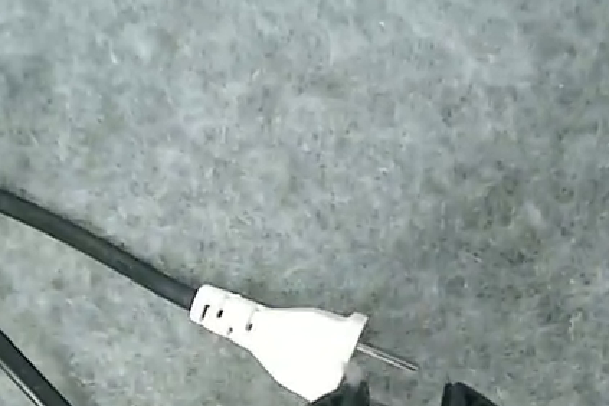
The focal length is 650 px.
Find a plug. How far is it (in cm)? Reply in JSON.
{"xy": [305, 347], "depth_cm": 14.8}
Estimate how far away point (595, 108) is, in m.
0.157
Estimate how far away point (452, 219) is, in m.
0.159
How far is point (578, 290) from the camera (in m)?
0.161
